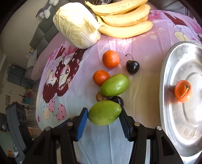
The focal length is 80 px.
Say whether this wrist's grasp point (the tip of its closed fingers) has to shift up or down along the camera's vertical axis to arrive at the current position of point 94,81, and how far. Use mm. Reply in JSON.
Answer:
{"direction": "up", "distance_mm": 52}

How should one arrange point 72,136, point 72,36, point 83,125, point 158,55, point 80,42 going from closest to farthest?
point 72,136
point 83,125
point 158,55
point 72,36
point 80,42

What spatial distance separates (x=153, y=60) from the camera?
0.126m

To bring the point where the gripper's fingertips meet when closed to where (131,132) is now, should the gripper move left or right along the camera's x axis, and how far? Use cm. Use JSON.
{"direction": "right", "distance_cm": 2.9}

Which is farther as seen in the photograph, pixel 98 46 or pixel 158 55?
pixel 98 46

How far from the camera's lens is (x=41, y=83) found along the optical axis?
39.1 cm

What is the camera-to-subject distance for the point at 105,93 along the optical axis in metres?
0.134

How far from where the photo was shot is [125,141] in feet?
0.381

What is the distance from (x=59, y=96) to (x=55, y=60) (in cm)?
23.3

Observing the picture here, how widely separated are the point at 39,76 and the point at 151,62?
1.452m

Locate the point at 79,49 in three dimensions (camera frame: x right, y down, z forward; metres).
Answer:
(-0.089, -0.155, 0.267)

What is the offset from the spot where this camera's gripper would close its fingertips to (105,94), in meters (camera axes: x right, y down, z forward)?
(0.004, -0.026, 0.007)

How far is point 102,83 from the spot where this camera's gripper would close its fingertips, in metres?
0.052

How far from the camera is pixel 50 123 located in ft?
0.813

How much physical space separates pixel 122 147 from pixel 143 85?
0.127 m

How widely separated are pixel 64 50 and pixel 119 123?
16.65 inches

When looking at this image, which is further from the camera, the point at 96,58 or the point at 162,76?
the point at 96,58

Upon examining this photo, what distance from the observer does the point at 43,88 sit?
344mm

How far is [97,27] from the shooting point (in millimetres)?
134

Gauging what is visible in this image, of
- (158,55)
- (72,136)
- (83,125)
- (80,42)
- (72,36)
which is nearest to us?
(72,136)

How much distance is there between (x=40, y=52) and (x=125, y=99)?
6.171 ft

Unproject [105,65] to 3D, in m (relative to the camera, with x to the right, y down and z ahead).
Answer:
(0.006, -0.051, 0.159)

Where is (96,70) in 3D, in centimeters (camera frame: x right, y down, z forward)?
(-1.5, -4.7, 19.0)

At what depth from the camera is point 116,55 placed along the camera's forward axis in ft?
0.475

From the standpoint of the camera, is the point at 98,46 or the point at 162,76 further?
the point at 98,46

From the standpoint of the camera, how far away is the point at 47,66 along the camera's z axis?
1.314 ft

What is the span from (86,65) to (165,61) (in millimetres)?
194
